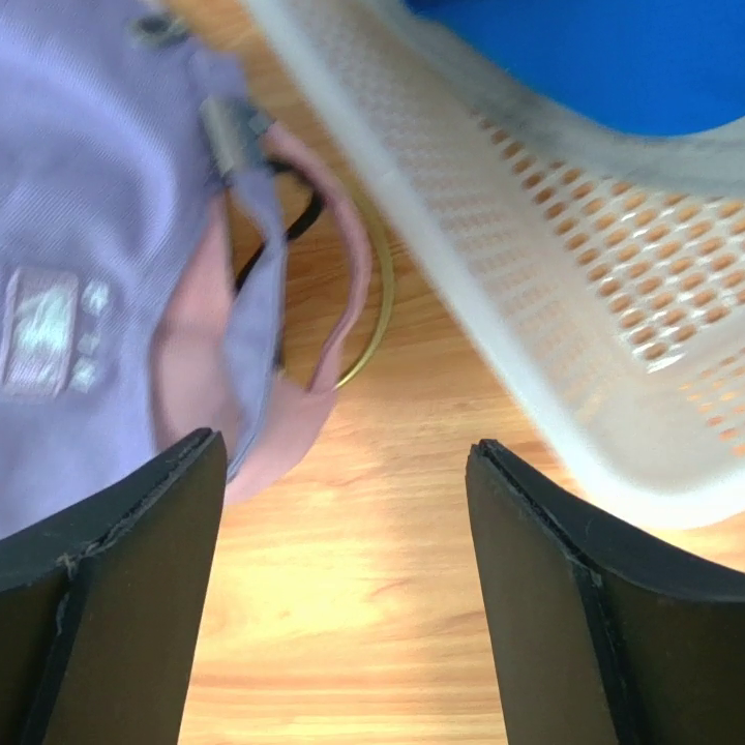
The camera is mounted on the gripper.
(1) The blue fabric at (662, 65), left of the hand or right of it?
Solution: right
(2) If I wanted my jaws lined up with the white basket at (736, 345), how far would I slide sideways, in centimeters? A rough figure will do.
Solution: 18 right
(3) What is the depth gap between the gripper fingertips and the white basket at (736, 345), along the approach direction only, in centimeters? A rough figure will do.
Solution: 12
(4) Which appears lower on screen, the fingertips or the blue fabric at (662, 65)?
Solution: the fingertips
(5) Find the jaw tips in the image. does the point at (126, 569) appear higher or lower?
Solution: lower
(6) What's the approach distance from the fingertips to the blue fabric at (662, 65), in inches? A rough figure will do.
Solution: 7
